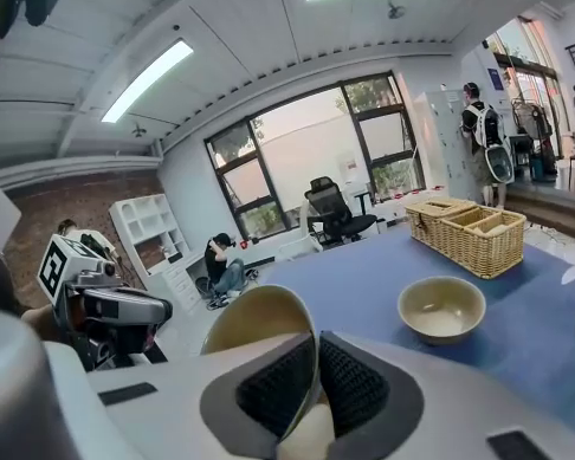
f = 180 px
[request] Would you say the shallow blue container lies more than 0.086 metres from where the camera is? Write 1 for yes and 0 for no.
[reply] not in view
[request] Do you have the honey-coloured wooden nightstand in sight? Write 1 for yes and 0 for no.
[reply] 0
[request] Does this frame include the smaller tan bowl? Write 1 for yes and 0 for no.
[reply] 1
